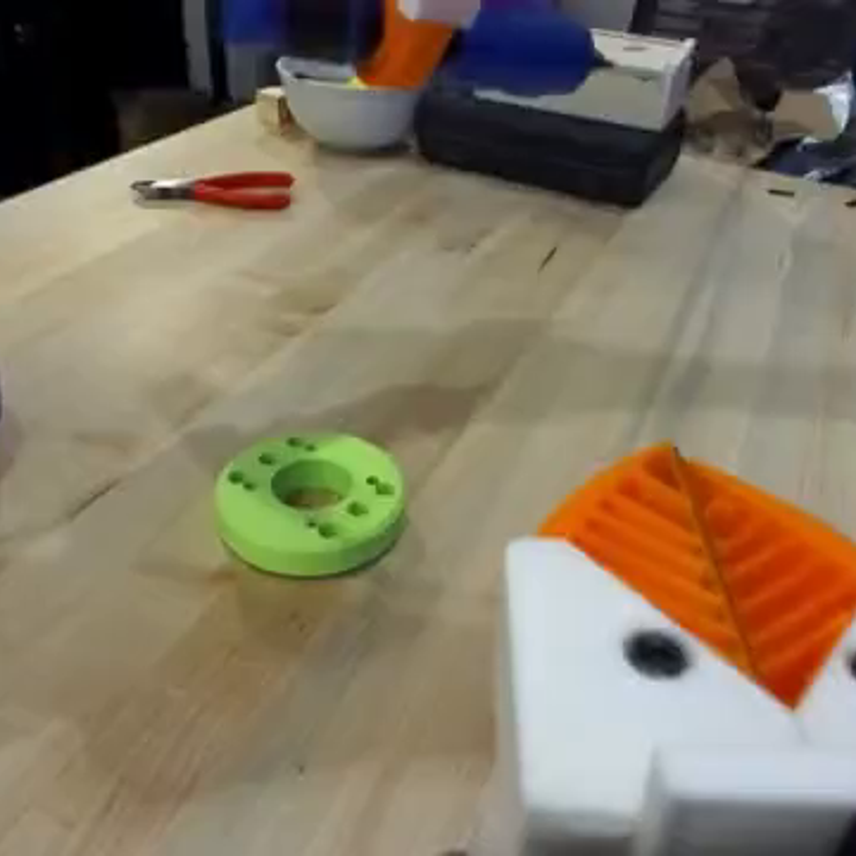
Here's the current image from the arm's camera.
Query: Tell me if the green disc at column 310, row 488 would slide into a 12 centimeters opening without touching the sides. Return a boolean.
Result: True
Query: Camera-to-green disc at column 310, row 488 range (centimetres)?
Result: 42.8
